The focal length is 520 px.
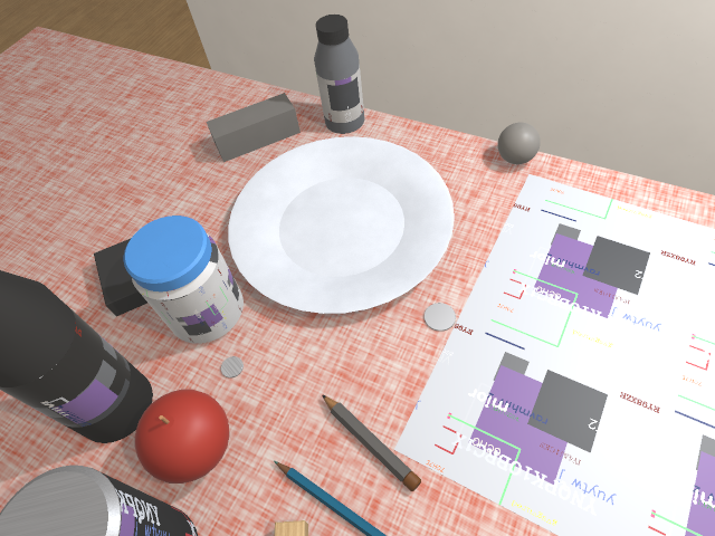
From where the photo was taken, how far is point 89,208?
0.538 m

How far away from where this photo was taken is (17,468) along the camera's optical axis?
0.392 meters

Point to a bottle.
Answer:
[339,75]

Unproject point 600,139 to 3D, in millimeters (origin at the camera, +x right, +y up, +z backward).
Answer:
(388, 206, -833)

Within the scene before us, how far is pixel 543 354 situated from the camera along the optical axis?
40.5cm

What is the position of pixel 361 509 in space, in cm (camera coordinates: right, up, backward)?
(0.3, -16.5, -35.5)

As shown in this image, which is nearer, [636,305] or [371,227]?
[636,305]

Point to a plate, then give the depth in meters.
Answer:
(341, 225), 0.491 meters

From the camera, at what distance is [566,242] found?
1.514ft

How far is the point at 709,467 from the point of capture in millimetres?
350

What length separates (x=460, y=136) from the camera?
548mm

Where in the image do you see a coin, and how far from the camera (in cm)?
[231, 366], 42.1 cm

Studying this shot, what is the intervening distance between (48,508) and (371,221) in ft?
1.079

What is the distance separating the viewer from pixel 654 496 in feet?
1.126

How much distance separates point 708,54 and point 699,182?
22.1 cm

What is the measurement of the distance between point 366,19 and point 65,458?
2.482ft

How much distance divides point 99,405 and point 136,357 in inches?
3.28

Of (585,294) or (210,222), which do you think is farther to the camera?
(210,222)

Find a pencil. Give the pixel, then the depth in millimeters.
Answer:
(373,444), 368 millimeters

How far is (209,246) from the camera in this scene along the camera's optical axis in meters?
0.381

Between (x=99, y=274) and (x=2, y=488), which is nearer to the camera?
(x=2, y=488)
